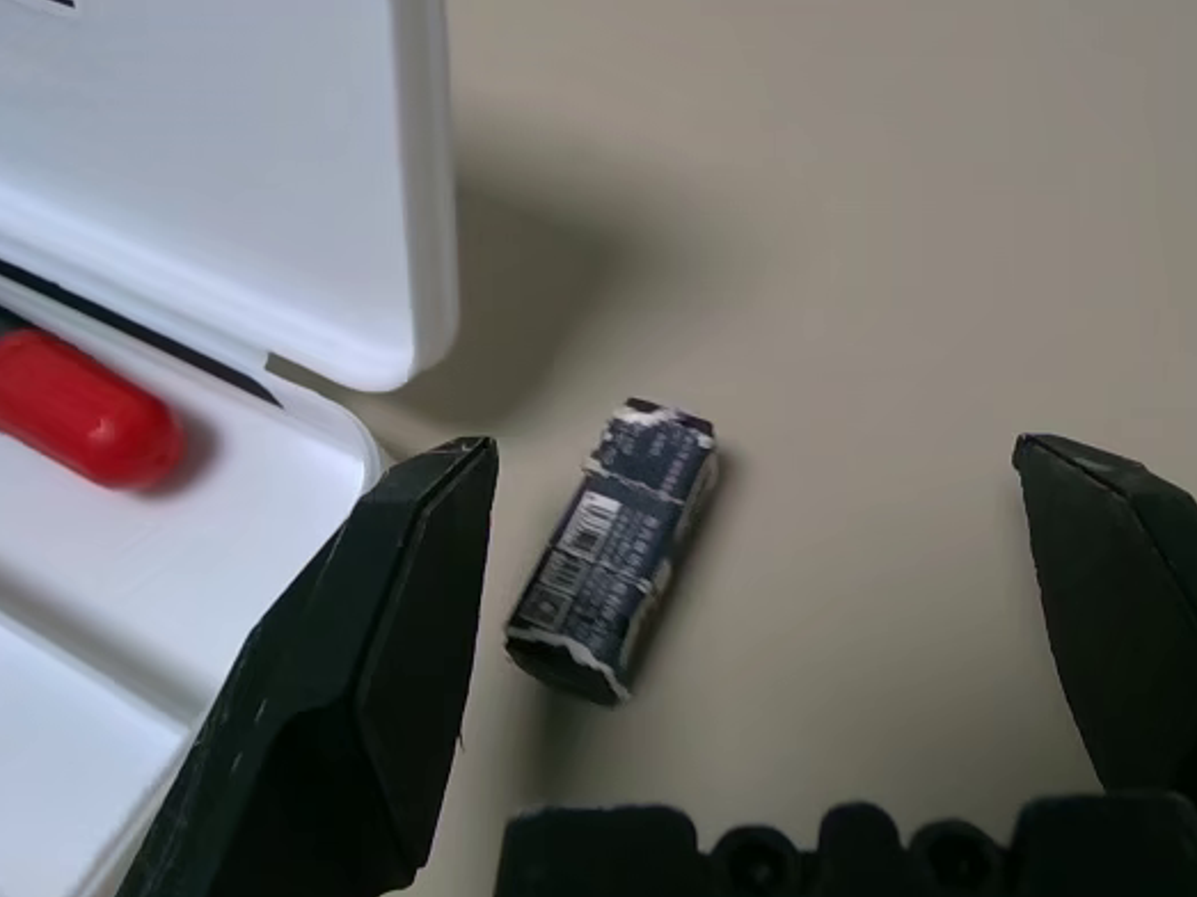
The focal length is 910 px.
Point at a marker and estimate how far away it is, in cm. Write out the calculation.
Location: (37, 390)
Opposite edges: (35, 447), (85, 355)
Size in pixels = sqrt((85 - 35)^2 + (447 - 355)^2) = 105 px
Real size: about 1.6 cm
Distance = focal length * real size / size in pixels = 910 * 1.6 / 105 = 13.9 cm
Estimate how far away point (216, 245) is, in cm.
14.4
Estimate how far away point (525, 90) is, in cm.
19.1
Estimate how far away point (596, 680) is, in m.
0.120
